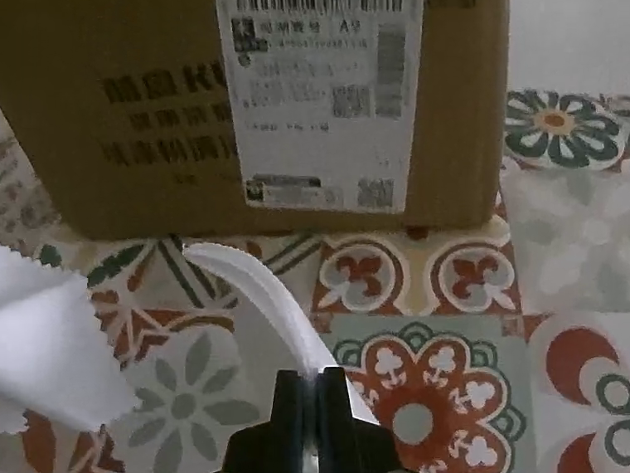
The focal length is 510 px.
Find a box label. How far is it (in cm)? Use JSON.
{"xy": [320, 12], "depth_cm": 16.7}
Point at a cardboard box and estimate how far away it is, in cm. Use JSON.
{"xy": [99, 46], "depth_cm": 18.4}
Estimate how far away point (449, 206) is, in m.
0.226
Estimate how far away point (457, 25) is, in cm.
16.4
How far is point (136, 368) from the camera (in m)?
0.214
